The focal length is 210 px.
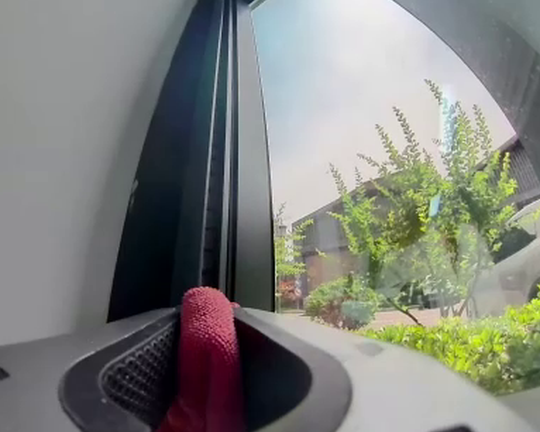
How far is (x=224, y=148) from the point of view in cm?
16.8

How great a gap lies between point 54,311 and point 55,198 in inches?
2.65

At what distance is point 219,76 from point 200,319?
0.225 metres

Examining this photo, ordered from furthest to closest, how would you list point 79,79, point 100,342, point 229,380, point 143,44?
point 143,44 → point 79,79 → point 229,380 → point 100,342

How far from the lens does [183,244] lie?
0.133m

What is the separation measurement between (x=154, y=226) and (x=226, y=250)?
55 millimetres

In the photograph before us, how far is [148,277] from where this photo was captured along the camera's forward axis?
4.82 inches

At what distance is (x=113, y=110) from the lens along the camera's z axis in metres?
0.128

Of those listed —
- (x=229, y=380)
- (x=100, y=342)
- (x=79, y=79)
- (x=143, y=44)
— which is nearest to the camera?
(x=100, y=342)

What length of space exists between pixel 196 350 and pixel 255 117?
23.4 cm

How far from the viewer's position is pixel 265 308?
0.169 m

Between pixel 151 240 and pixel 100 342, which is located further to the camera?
pixel 151 240

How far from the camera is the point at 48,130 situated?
82 millimetres

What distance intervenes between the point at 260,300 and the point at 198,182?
0.103 m

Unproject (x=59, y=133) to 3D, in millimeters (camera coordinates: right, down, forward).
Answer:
(-132, -55, 89)

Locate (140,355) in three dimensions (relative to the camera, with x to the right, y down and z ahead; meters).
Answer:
(-0.042, 0.050, 0.058)

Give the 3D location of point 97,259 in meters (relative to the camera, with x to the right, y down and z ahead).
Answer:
(-0.104, 0.028, 0.102)

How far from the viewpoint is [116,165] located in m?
0.125

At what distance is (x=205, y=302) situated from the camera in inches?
3.42

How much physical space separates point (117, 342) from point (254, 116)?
0.794 feet

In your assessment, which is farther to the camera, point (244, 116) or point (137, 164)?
point (244, 116)

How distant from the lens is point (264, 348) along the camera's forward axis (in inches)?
3.03
